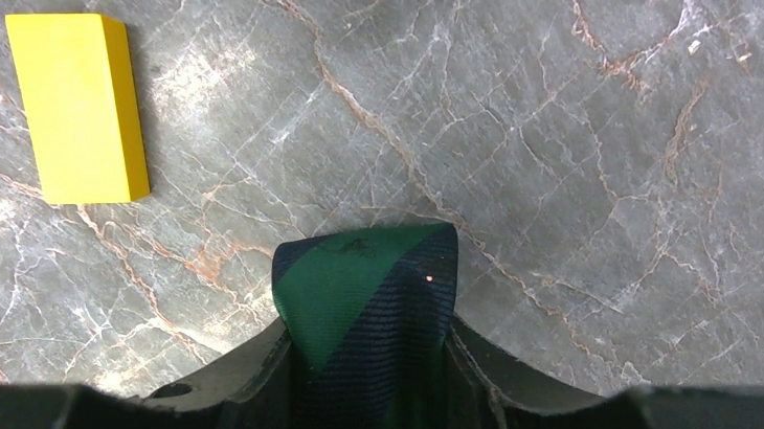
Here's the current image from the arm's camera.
### Suppose the picture is spun 180°: on which side of the dark green-and-navy plaid fabric necktie does the yellow block at pixel 70,49 land, left or right?
a. right b. left
a.

### Which side of the photo, bottom or top, should a crop start from so that the yellow block at pixel 70,49 disappears before the dark green-and-navy plaid fabric necktie?
a. top b. bottom
a.

### If this photo were turned upside down, which would then appear higher in it: the dark green-and-navy plaid fabric necktie or the yellow block at pixel 70,49?
a. the yellow block b. the dark green-and-navy plaid fabric necktie
b.

### To move the yellow block at pixel 70,49 toward the frame edge it is already nearest, should the wrist yaw left or right?
a. right b. left
a.

